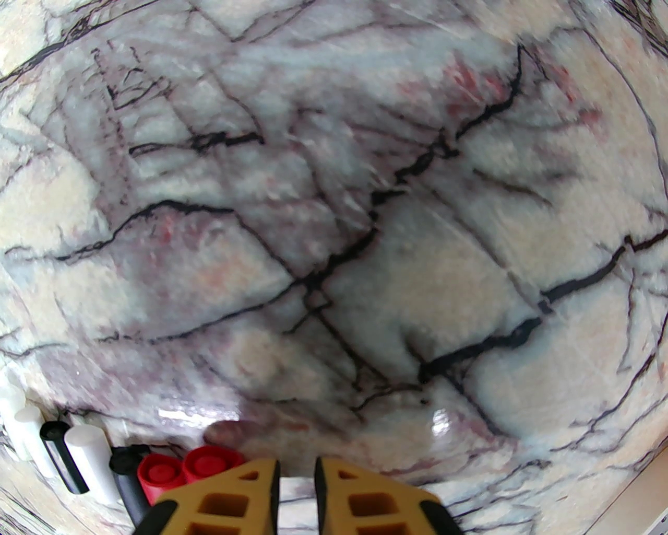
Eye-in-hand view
- the small white roll at (86, 443) in-plane fingertip correction: Left: 8 centimeters and down: 1 centimeter.
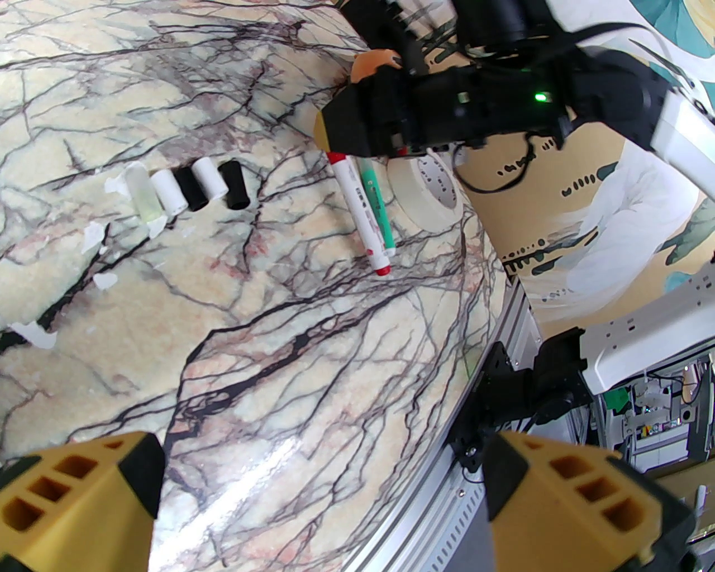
- the bare red-tipped white marker at (348, 179) in-plane fingertip correction: Right: 4 centimeters and up: 1 centimeter.
